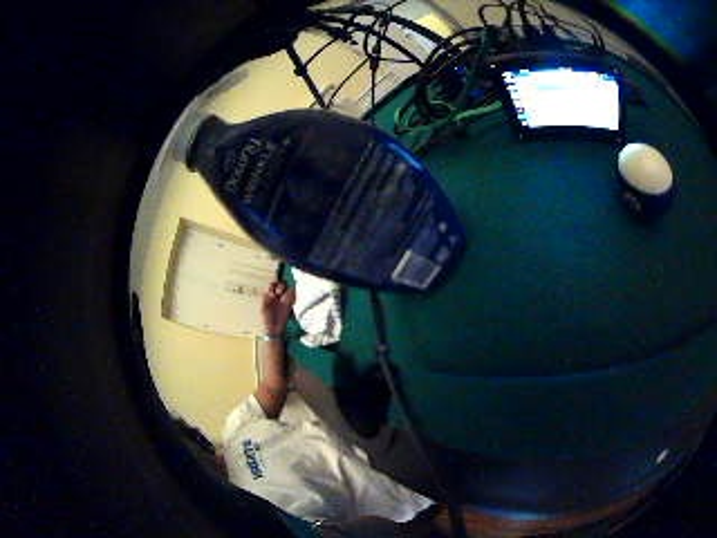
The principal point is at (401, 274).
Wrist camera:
[request] Of pixel 274,227 and pixel 462,216, is the latter farther from the camera?
A. No B. Yes
[reply] B. Yes
[request] Of pixel 469,175 and pixel 511,332, is the latter farther from the camera?
A. No B. Yes
[reply] A. No
[request] Of pixel 366,211 and pixel 520,153, is the latter farther from the camera?
A. No B. Yes
[reply] B. Yes
[request] I'd like the distance from the camera to pixel 422,254.
A. 34 mm B. 135 mm C. 68 mm D. 17 mm
[reply] B. 135 mm
[request] Could you tell me how far apart pixel 520,153 and pixel 422,254 really are?
A. 109 mm B. 163 mm
[reply] B. 163 mm
[request] What's the length of the vector from pixel 274,227 to pixel 462,216?
A. 40 mm B. 83 mm C. 171 mm
[reply] C. 171 mm
